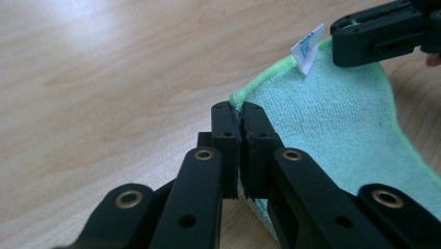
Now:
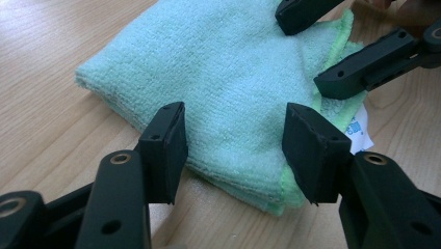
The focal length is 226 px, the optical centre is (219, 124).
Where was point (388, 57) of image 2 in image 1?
moved
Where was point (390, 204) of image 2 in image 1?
on the gripper
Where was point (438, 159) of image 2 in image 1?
out of view
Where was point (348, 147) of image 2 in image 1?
on the gripper
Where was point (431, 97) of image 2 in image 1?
out of view
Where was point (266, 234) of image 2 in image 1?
out of view
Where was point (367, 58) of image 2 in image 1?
moved
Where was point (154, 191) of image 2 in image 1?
on the gripper
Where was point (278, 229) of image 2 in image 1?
out of view
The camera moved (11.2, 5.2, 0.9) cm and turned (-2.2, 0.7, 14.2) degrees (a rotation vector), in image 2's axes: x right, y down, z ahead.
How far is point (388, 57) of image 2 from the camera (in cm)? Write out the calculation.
Match in image 1: it moved, so can't triangulate
Estimated depth ~ 9.6 cm
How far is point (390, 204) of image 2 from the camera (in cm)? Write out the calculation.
Match in image 1: it moves with the camera, so can't triangulate
Estimated depth ~ 5.0 cm
